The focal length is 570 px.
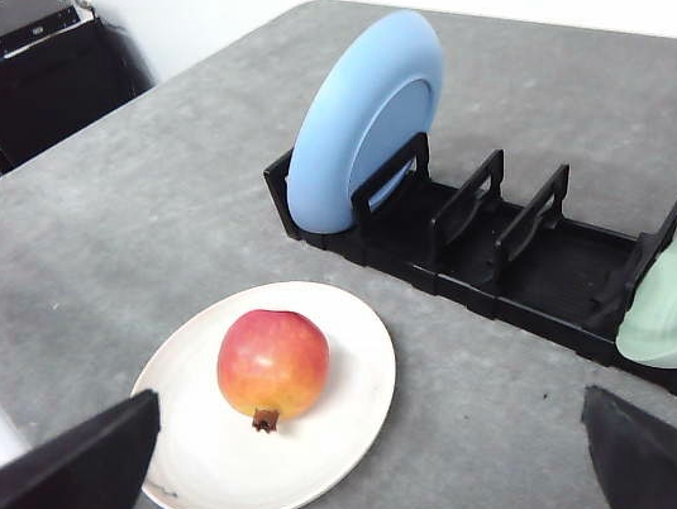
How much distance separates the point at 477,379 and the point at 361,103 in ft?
0.71

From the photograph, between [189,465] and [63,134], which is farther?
[63,134]

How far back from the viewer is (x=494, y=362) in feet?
1.35

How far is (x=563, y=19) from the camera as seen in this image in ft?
2.54

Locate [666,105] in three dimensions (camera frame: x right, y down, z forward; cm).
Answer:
(34.4, -15.6, 58.9)

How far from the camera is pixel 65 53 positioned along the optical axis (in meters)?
1.60

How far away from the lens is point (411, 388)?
415mm

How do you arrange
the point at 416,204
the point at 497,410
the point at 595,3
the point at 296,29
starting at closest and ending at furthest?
the point at 497,410, the point at 416,204, the point at 595,3, the point at 296,29

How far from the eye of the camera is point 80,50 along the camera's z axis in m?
1.62

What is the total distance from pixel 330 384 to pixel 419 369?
0.07 m

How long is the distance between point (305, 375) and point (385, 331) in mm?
79

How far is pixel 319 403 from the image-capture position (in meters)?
0.42

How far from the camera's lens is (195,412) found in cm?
43.2

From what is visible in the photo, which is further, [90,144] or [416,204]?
[90,144]

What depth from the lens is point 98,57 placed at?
166.8 centimetres

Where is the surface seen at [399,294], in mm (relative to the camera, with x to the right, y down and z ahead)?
(52, 34, 485)

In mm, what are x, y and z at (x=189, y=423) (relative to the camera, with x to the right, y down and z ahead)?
(-109, 124, 425)

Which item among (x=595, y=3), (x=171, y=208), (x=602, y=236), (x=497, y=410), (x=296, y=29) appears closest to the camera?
(x=497, y=410)

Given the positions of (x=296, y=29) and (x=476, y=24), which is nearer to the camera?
(x=476, y=24)

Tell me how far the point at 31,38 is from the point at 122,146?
3.288 feet

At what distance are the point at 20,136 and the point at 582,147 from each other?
59.13 inches

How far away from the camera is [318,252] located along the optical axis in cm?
55.0

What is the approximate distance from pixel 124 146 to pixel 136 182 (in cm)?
10.6
